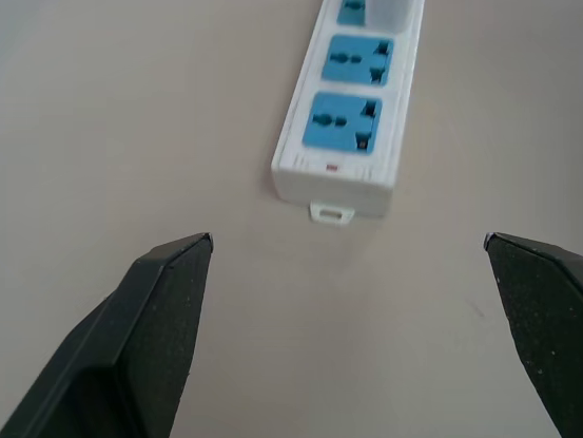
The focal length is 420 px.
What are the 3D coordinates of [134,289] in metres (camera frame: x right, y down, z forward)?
(-0.026, 0.012, 0.070)

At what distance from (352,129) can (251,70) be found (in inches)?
3.72

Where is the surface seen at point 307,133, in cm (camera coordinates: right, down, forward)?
(0.8, -4.0, 19.5)

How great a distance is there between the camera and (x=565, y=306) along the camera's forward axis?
7.0 centimetres

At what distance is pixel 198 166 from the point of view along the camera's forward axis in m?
0.229

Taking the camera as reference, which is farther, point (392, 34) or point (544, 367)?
point (392, 34)

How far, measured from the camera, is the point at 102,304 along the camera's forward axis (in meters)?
0.068

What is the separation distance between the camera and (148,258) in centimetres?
7.9

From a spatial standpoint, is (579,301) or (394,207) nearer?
(579,301)

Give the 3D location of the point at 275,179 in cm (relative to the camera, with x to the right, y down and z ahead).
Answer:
(-0.7, -1.9, 20.0)

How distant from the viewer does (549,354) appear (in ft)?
0.245

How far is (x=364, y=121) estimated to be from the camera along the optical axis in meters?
0.192

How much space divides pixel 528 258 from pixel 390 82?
5.48 inches

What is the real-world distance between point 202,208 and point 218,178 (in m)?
0.019

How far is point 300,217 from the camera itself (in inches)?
8.22

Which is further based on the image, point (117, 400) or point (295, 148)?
point (295, 148)

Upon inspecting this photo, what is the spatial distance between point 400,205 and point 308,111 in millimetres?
64

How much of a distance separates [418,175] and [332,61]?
0.072 meters

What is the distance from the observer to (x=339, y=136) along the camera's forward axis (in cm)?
19.1

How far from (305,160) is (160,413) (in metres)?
0.135

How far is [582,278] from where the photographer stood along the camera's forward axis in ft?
0.225
